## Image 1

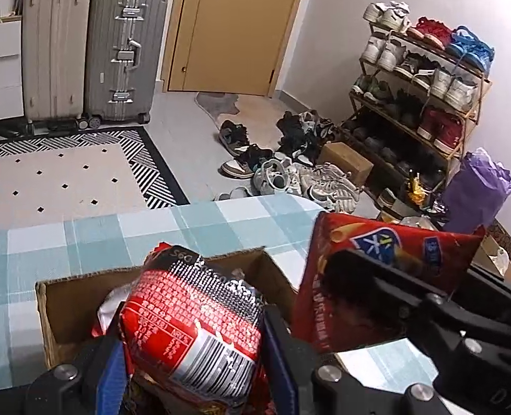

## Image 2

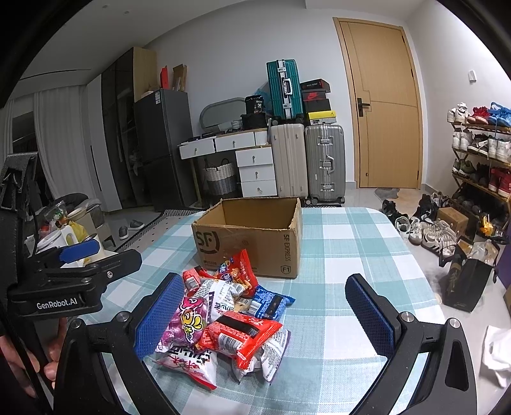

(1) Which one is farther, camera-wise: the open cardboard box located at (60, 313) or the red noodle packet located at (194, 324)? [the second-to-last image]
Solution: The open cardboard box.
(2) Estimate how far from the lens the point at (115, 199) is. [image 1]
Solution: About 1.39 m.
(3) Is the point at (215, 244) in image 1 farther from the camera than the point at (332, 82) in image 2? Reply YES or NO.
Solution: NO.
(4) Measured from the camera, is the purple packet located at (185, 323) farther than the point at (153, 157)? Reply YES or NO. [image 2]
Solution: NO.
